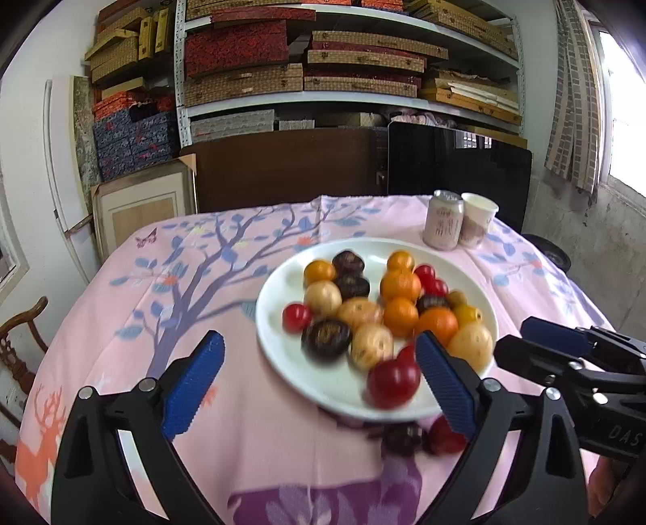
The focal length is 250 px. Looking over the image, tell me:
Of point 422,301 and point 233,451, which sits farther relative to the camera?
point 422,301

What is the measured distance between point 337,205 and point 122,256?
47.6 centimetres

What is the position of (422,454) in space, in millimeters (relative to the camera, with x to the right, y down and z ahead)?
(81, 148, 141)

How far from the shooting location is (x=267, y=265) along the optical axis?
0.355 m

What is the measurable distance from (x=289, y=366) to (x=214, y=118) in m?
1.133

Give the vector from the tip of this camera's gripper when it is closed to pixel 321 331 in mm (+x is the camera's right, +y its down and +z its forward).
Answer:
(2, 23, 82)

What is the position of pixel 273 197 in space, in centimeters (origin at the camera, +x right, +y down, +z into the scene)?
(-20.2, -30.7, 106.8)

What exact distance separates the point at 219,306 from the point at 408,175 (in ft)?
3.298

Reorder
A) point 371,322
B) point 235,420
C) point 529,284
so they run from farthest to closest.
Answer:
point 529,284
point 371,322
point 235,420

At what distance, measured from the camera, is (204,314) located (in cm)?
27.4

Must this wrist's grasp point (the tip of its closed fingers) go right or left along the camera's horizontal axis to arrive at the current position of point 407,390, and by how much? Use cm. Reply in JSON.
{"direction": "right", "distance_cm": 6.3}

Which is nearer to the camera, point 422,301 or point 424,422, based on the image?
point 424,422

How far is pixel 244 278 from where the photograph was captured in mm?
331

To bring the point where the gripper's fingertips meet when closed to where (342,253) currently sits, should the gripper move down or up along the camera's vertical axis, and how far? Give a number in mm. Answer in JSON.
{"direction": "up", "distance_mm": 52}

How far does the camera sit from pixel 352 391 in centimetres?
18.8

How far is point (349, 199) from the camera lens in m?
0.566

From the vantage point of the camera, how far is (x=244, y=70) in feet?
2.520

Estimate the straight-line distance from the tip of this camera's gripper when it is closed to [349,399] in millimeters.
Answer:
91

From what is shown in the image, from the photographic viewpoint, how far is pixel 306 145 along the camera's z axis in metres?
0.989

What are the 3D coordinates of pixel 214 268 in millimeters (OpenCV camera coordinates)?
(-155, 3, 347)

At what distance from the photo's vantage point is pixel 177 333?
0.813 ft

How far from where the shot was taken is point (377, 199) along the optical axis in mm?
562

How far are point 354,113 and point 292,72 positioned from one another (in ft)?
1.170

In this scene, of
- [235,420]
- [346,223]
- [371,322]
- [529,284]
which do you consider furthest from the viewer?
[346,223]

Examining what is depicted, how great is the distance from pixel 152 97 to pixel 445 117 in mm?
1728

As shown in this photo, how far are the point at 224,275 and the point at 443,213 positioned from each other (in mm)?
348

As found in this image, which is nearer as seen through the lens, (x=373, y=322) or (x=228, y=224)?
(x=373, y=322)
